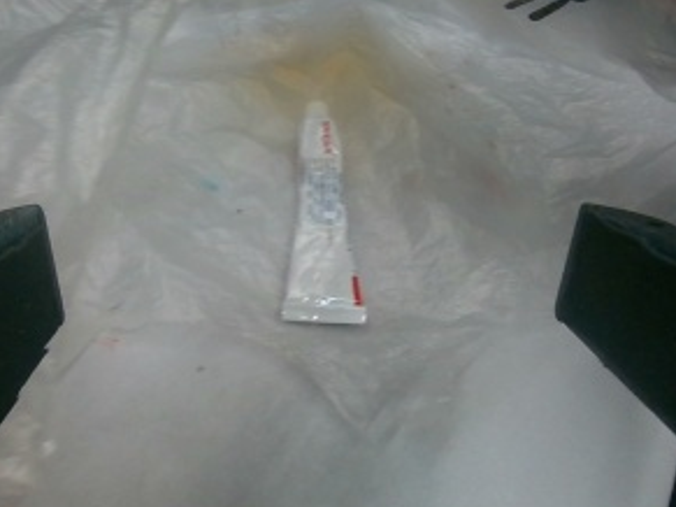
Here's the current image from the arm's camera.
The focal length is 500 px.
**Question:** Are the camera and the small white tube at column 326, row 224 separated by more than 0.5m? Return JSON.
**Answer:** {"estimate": false}

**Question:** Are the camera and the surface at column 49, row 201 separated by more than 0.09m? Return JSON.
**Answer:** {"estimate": true}

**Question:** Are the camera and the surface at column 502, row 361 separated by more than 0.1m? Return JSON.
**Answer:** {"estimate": true}

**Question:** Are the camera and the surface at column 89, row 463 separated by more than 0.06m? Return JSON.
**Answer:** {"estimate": true}

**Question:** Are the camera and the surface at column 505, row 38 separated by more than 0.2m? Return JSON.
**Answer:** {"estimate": true}

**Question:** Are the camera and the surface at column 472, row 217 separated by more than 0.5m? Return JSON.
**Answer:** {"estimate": false}

